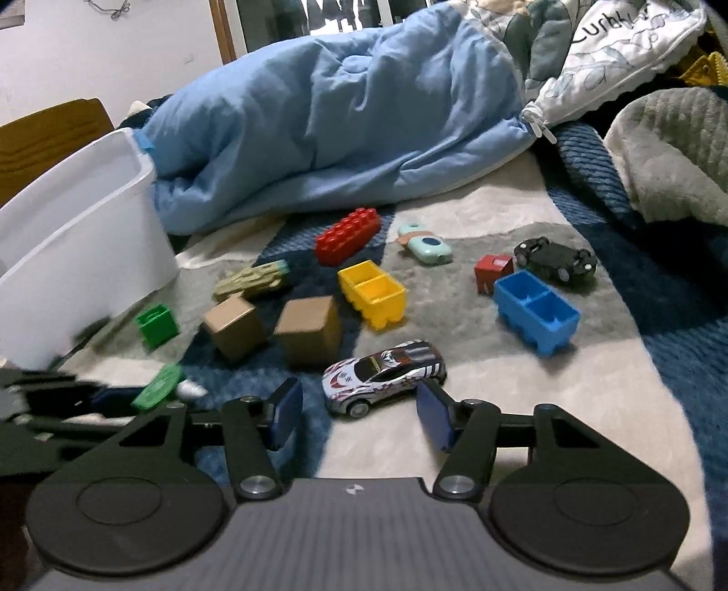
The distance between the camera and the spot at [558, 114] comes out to 26.8cm.
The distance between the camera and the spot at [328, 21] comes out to 205.1cm.
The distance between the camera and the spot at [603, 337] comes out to 15.3cm.
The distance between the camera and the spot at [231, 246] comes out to 37.0cm.
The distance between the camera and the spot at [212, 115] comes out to 29.6cm.
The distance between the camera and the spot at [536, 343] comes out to 16.7cm.
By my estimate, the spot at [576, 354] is 15.3cm from the camera.
